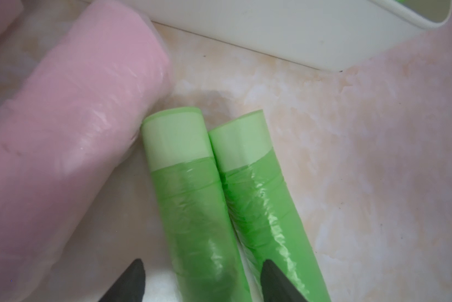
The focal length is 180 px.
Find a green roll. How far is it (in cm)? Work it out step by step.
Position in the image: (213, 285)
Edges: (165, 232), (228, 216)
Apparent span = sqrt((228 - 165)**2 + (232 - 216)**2) = 65 px
Real span ~ 3.5 cm
Depth = focal length * real span / apparent span = 180 * 3.5 / 65 = 9.7 cm
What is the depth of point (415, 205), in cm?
23.1
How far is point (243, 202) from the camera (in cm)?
11.4
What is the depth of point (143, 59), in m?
0.092
